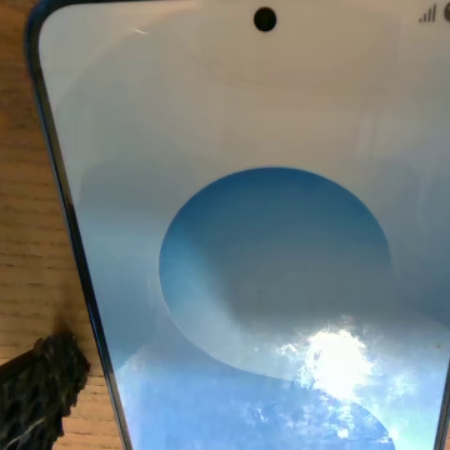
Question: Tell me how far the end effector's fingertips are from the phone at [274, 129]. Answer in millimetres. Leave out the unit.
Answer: 57

